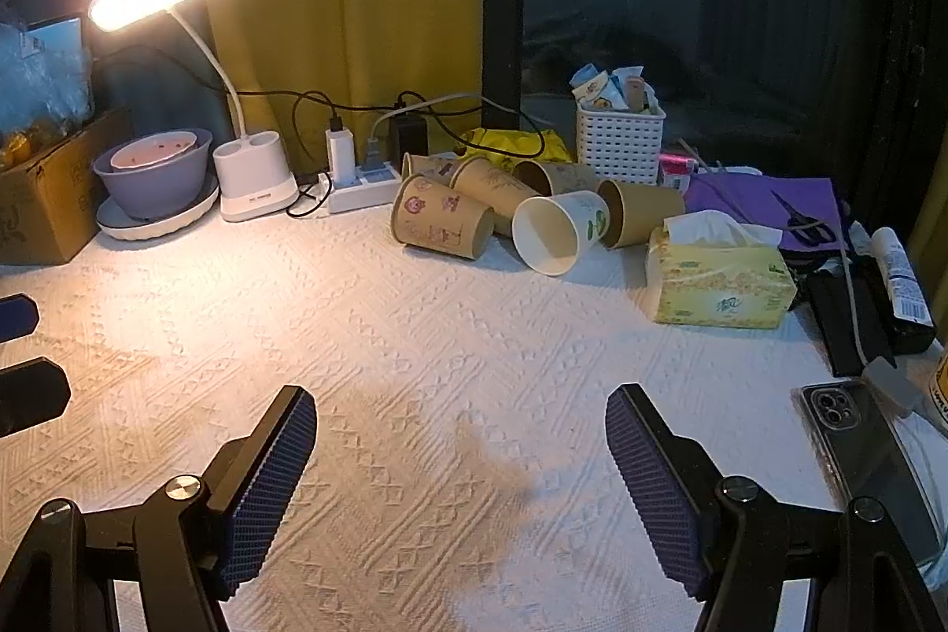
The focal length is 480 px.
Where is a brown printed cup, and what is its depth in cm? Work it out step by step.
Position in the image: (434, 216)
Endpoints: (394, 202), (488, 240)
Size in pixels = √((488 - 394)² + (240 - 202)²) = 101 px
True size ≈ 9.4 cm
Depth = focal length · true size / size in pixels = 480 · 9.4 / 101 = 44.7 cm
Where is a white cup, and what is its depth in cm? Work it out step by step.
Position in the image: (552, 230)
Endpoints: (513, 240), (607, 228)
Size in pixels = √((607 - 513)² + (240 - 228)²) = 95 px
True size ≈ 9.0 cm
Depth = focal length · true size / size in pixels = 480 · 9.0 / 95 = 45.5 cm
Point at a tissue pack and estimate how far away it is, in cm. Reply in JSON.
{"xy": [732, 287], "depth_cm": 33.5}
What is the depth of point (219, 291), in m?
0.41
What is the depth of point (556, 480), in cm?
25.8
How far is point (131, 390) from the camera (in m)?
0.29
